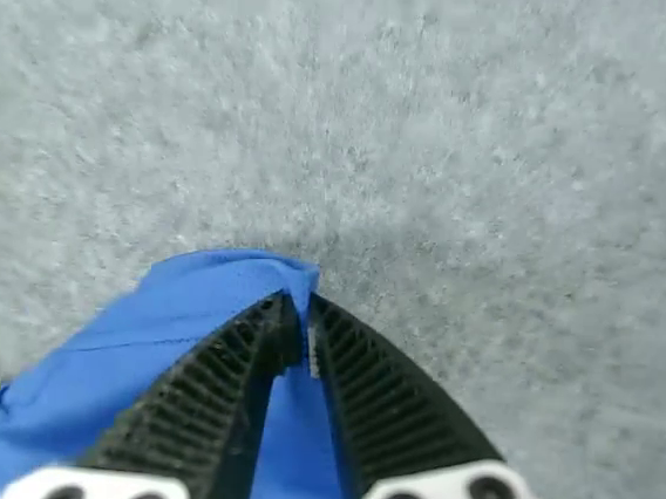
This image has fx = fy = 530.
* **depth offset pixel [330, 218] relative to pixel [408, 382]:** 85 mm
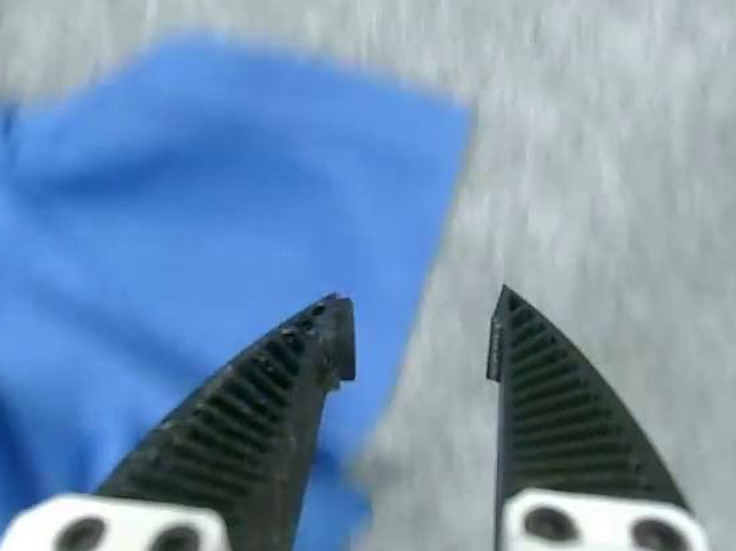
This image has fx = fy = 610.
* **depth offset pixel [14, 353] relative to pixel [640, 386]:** -29 mm
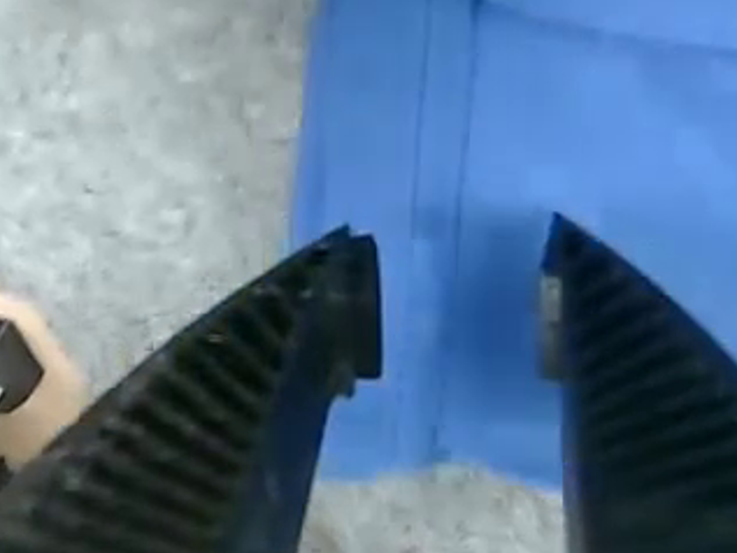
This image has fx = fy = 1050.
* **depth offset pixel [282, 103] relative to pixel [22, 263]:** -36 mm
